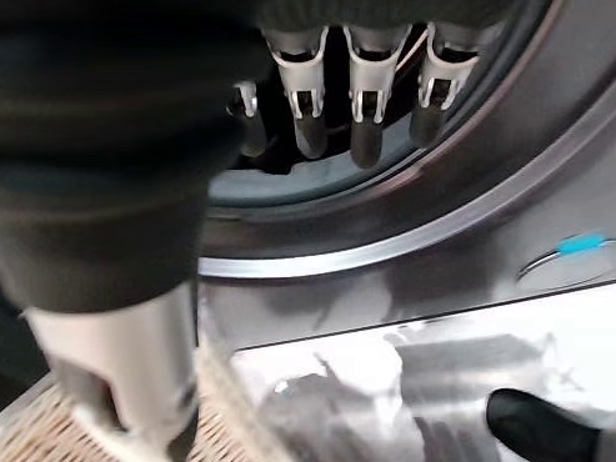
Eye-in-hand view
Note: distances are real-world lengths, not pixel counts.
* **distance between the spot at (370,331) and the spot at (327,185):** 36.5 centimeters
* **the spot at (400,13) distance from lens:** 7.2 centimeters
* **the spot at (89,264) camera distance:** 5.9 centimeters
